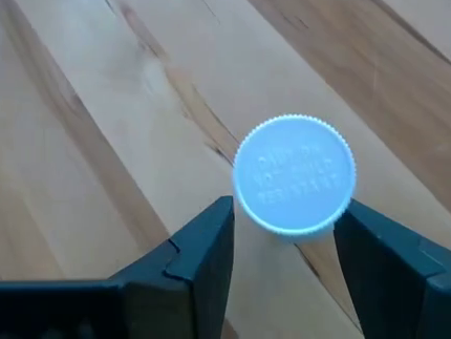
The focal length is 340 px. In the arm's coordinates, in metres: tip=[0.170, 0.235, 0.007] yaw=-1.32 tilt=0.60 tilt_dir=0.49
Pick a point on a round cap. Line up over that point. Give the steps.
Round cap: pixel (295, 174)
Where the gripper would land: (288, 207)
Offset right in the picture ≈ 0.003 m
Offset up in the picture ≈ 0.005 m
Picture right, in the arm's axes = (cos(yaw), sin(yaw)) = (cos(-1.32), sin(-1.32)) = (0.248, -0.969)
Picture up, in the arm's axes = (-sin(yaw), cos(yaw)) = (0.969, 0.248)
Move = offset right * picture right + offset up * picture up = 0.003 * (0.248, -0.969) + 0.005 * (0.969, 0.248) = (0.006, -0.002) m
Goal = tip + move = (0.170, 0.235) + (0.006, -0.002) = (0.176, 0.233) m
Distance to move = sqrt(0.006^2 + (-0.002)^2) = 0.006 m
Lined up to begin with (within 0.02 m)? 0.006 < 0.02, so yes
